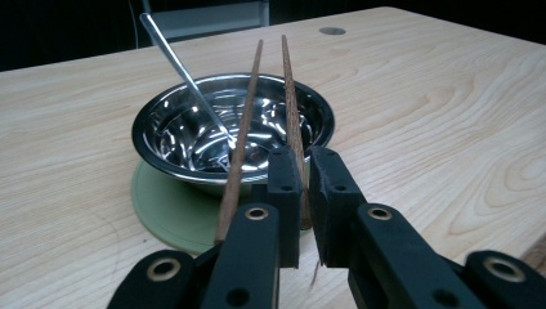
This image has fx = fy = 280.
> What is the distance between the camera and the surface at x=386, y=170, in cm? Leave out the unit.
22.9
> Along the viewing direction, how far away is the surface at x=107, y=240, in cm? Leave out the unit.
17.8
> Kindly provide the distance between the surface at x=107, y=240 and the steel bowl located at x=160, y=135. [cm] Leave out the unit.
7.6
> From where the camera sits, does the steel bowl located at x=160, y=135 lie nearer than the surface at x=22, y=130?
Yep
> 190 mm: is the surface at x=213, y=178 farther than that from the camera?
Nope
